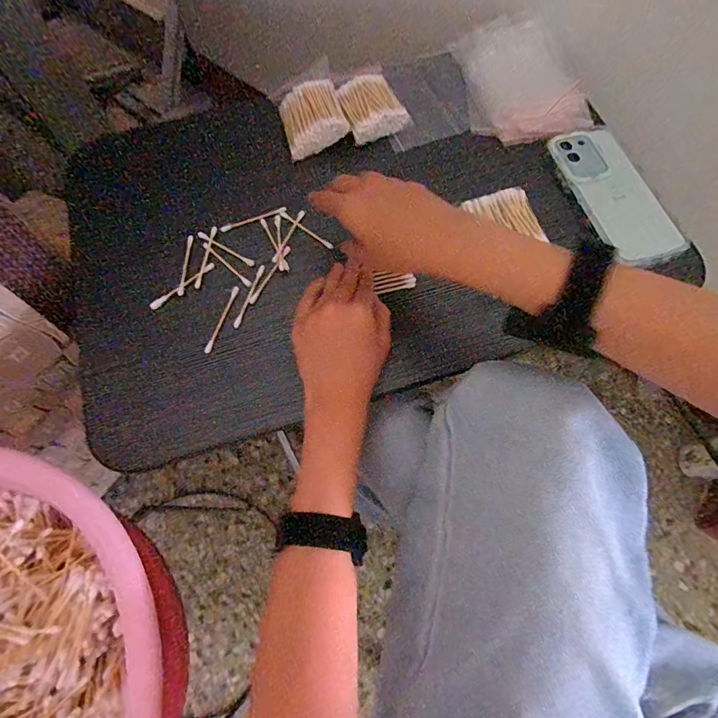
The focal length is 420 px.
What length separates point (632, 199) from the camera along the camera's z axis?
41.3cm

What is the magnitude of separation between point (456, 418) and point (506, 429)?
39 millimetres

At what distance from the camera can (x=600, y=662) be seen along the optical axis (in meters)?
0.258

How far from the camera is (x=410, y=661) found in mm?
291

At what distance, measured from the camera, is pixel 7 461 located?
12.03 inches

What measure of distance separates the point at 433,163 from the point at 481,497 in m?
0.355

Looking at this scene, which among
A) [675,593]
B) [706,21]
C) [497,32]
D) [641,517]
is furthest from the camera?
[675,593]

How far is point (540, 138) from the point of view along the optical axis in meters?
0.436

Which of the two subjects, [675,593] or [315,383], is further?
[675,593]

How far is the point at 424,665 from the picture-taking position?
0.939 feet

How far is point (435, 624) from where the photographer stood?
285 millimetres

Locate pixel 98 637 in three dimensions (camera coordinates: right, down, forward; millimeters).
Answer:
(-185, 198, 296)

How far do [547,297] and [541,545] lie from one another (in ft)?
0.500

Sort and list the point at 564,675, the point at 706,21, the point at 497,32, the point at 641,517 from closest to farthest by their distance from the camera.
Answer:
the point at 564,675 → the point at 641,517 → the point at 706,21 → the point at 497,32

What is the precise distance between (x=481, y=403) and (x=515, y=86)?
0.375 metres

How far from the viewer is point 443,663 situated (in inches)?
10.97

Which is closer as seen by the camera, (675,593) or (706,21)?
(706,21)

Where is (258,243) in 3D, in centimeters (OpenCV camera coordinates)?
(-10.1, -11.5, 41.8)

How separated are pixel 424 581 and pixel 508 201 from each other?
34.3 centimetres

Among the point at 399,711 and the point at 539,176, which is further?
the point at 539,176

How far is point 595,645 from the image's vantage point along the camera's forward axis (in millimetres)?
257

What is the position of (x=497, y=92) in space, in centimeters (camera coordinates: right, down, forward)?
(15.0, -28.8, 45.1)
